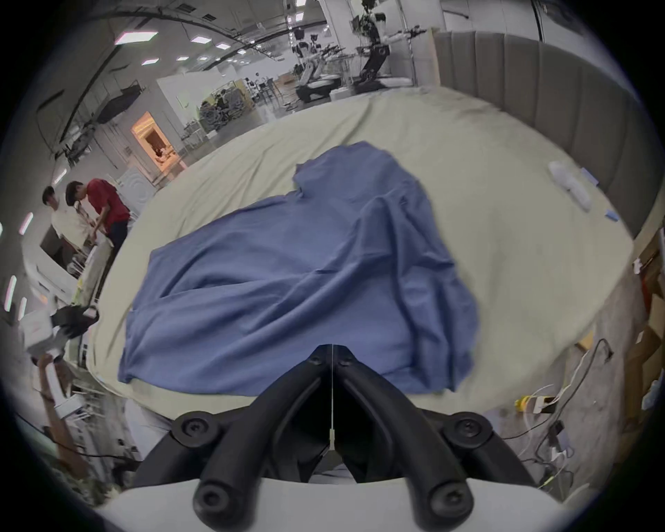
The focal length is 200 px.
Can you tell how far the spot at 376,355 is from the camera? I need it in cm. 16.2 cm.
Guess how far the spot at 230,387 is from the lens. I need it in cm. 17.3 cm.
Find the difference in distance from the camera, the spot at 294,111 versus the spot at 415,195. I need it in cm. 261.3 cm.
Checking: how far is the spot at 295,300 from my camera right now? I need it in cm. 20.3 cm.
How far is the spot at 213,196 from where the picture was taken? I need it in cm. 43.5 cm.
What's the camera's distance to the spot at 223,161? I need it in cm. 61.0 cm.
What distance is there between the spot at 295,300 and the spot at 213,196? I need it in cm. 41.8 cm.
